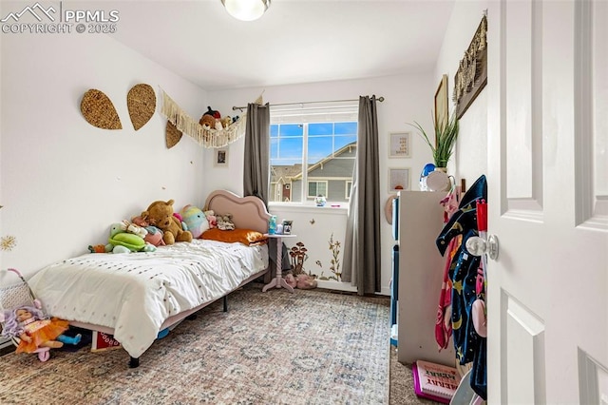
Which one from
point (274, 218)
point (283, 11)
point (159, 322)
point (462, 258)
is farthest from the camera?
point (274, 218)

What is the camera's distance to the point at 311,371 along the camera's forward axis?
183cm

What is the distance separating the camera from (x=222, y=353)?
79.7 inches

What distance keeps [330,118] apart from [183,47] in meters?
1.79

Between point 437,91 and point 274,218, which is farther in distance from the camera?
point 274,218

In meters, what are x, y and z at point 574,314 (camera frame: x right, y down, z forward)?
(0.40, 0.17, 0.43)

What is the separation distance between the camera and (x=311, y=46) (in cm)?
272

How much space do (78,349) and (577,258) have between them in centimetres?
276

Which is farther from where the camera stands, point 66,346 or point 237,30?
point 237,30

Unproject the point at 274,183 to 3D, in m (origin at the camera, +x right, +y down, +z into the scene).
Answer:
(-0.41, -0.27, 3.95)

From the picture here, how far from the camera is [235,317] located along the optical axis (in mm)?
2654

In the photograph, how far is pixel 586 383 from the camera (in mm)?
407

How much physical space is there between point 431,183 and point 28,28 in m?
3.14

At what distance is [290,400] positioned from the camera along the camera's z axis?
156cm

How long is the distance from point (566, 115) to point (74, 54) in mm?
3240

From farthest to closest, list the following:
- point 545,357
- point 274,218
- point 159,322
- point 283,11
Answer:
point 274,218, point 283,11, point 159,322, point 545,357

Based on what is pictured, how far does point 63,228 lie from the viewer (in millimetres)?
2359

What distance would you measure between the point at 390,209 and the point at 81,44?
3.36m

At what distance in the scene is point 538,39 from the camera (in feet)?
1.86

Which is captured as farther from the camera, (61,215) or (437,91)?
(437,91)

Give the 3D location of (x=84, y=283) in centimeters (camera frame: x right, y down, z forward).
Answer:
(-153, 56, 199)

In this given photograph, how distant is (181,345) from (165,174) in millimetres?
2035

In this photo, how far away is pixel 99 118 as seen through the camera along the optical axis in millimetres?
2600
